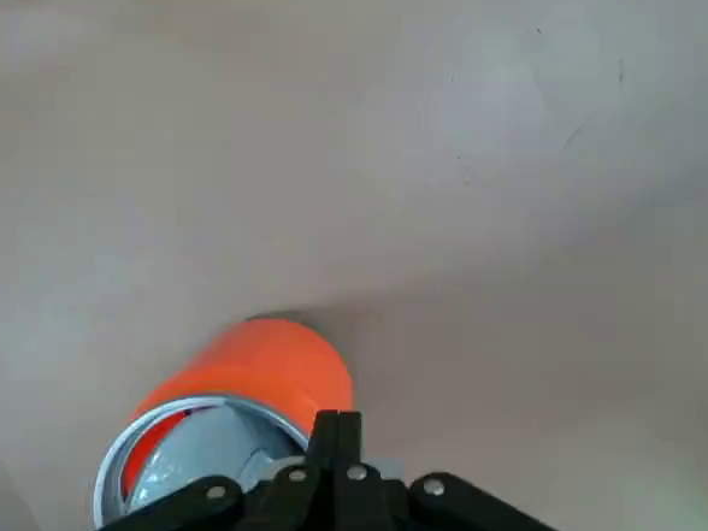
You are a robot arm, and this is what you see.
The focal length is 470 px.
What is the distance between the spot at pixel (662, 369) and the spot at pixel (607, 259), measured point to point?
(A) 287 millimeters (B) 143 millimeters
(B) 143 millimeters
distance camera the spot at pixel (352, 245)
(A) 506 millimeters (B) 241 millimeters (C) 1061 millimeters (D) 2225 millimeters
(A) 506 millimeters
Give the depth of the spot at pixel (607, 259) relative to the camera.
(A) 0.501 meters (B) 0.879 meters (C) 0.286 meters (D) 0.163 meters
(A) 0.501 meters
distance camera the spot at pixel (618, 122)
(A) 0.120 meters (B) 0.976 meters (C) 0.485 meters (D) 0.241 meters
(C) 0.485 meters
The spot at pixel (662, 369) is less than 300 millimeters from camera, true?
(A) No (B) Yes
(A) No
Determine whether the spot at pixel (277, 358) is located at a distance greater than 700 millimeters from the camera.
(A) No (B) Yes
(A) No
